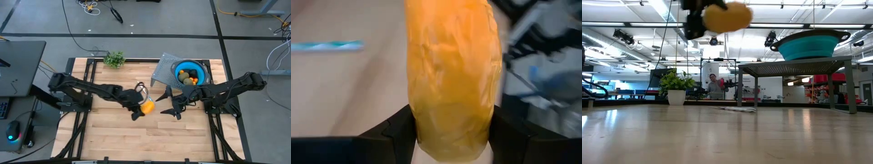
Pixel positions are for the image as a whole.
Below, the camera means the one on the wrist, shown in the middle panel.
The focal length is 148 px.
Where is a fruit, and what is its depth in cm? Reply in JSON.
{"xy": [450, 78], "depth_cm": 7.3}
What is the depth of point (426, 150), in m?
0.09
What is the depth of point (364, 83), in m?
0.24
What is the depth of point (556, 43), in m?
0.60
